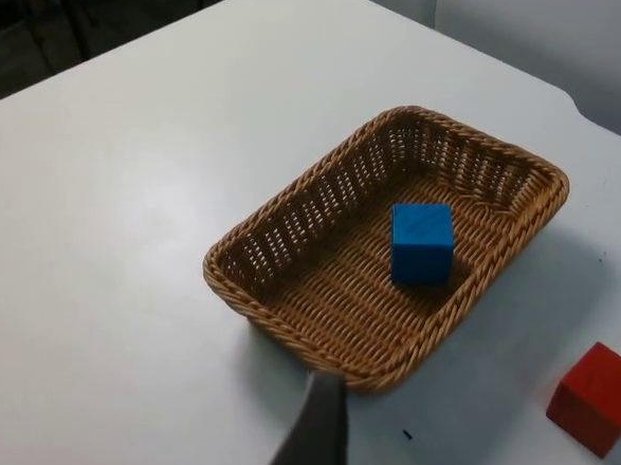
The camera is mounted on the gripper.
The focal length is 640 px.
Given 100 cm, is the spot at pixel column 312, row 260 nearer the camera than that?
Yep.
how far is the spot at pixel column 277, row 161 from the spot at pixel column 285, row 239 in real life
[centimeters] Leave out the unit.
15.6
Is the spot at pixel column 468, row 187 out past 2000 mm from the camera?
Nope.
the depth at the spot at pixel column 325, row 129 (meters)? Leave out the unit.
0.744
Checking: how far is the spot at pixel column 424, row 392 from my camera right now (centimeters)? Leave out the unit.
50.6
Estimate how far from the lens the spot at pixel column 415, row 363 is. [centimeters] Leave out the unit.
44.8
